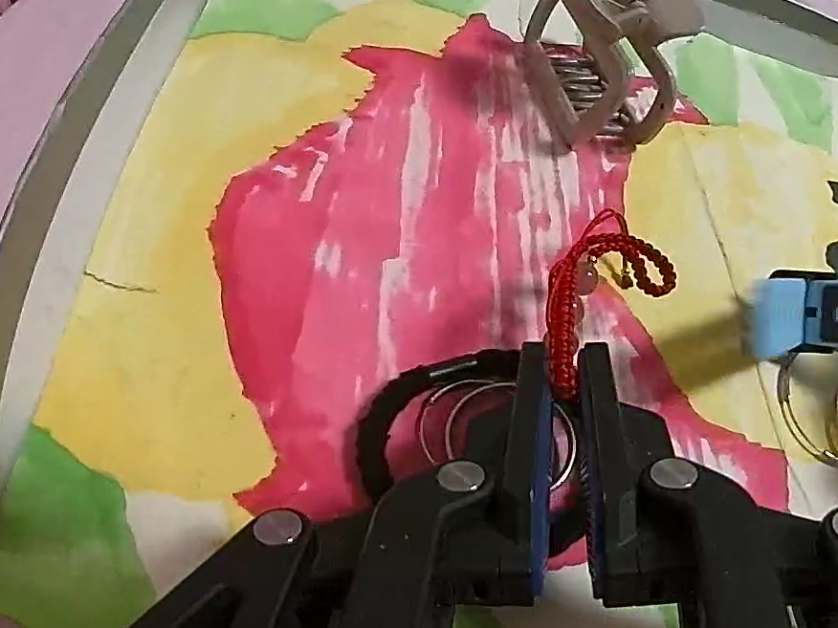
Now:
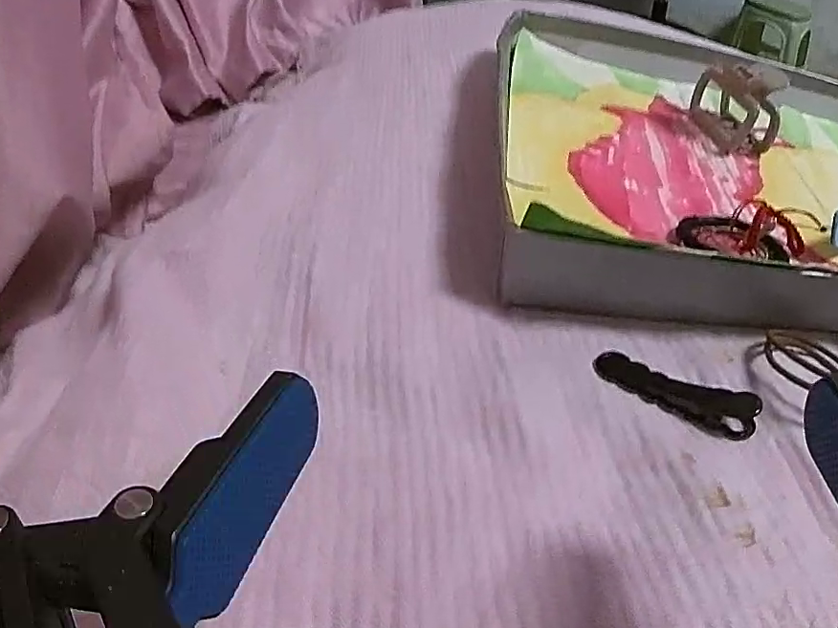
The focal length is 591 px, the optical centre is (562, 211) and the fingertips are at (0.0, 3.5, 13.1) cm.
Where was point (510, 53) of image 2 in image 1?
out of view
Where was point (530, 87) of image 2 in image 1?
[230, 20]
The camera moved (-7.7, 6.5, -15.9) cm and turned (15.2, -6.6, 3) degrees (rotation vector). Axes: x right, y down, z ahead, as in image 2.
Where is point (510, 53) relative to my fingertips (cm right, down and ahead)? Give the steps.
Match in image 1: out of view, so can't triangulate
Depth ≈ 35.0 cm
Right of the camera ≈ -3.2 cm
Down from the camera ≈ -9.7 cm
From the fingertips = (right, down, depth) - fingertips = (-3.2, -9.7, 35.0) - (0.0, 3.5, 13.1) = (-3.2, -13.2, 21.9) cm
Would the fingertips close on that exact spot? no
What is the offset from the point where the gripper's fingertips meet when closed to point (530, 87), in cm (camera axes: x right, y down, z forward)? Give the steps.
Match in image 1: (230, 20)
Lens distortion: too large to triangulate
Depth ≈ 35.8 cm
Right of the camera = (x - centre x) · depth / focal length = (530 - 562) · 35.8 / 591 = -1.9 cm
Down from the camera = (y - centre y) · depth / focal length = (87 - 211) · 35.8 / 591 = -7.5 cm
From the fingertips = (right, down, depth) - fingertips = (-1.9, -7.5, 35.8) - (0.0, 3.5, 13.1) = (-1.9, -11.0, 22.7) cm
Would the fingertips close on that exact spot? no
